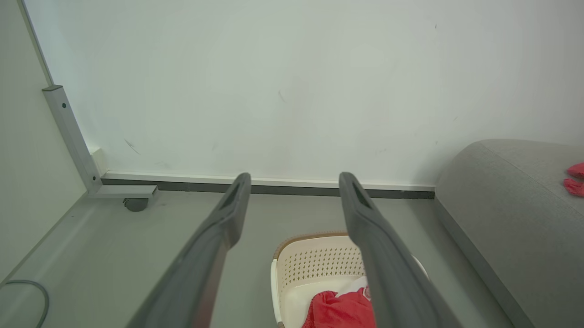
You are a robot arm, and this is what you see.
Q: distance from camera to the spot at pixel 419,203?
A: Roughly 83.5 centimetres.
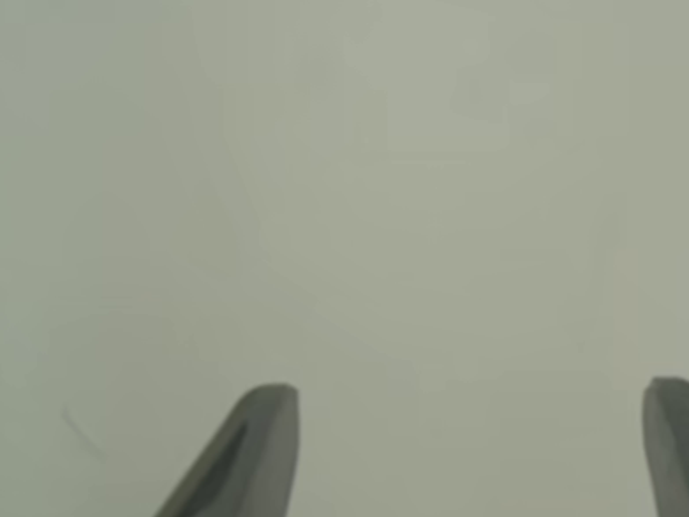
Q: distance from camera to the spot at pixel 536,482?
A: Roughly 43.8 centimetres.
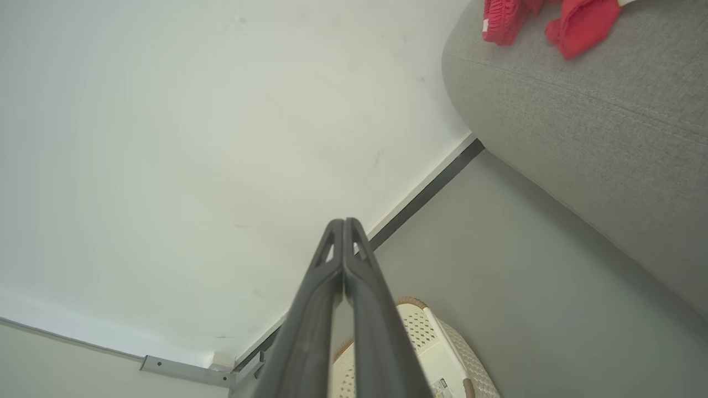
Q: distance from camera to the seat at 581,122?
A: Roughly 22.7 centimetres.
